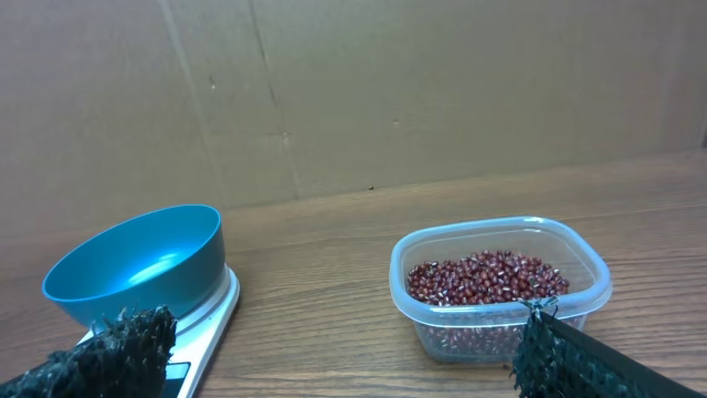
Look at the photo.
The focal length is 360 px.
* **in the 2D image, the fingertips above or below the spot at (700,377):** above
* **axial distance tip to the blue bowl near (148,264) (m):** 0.286
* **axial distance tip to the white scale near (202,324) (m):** 0.199
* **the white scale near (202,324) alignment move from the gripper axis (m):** left 0.149 / down 0.192
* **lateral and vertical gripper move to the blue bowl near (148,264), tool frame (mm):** left 247 / down 183
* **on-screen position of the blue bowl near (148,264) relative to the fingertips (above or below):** above
